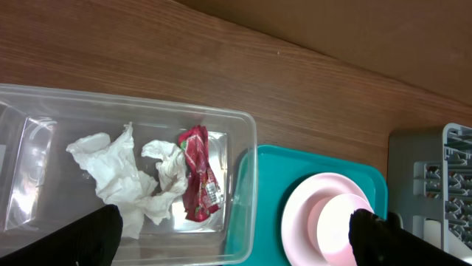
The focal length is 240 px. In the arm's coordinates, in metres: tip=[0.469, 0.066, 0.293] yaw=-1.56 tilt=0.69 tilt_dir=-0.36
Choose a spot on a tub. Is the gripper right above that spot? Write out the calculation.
Tub: pixel (247, 184)
Going straight down, the gripper lands at: (184, 187)
Gap right in the image ≈ 0.076 m
Gap up in the image ≈ 0.007 m
Image right, in the arm's axes = (cos(yaw), sin(yaw)) = (cos(-1.56), sin(-1.56)) = (0.011, -1.000)
Image up, in the arm's axes = (-sin(yaw), cos(yaw)) = (1.000, 0.011)
Move = gap right · image right + gap up · image up = 0.076 · (0.011, -1.000) + 0.007 · (1.000, 0.011) = (0.008, -0.076) m
New position = tip + move = (0.469, 0.066) + (0.008, -0.076) = (0.477, -0.010) m
Distance to move = √(0.008² + (-0.076)²) = 0.076 m
Lined up (within 0.02 m)? 0.076 ≥ 0.02, so no
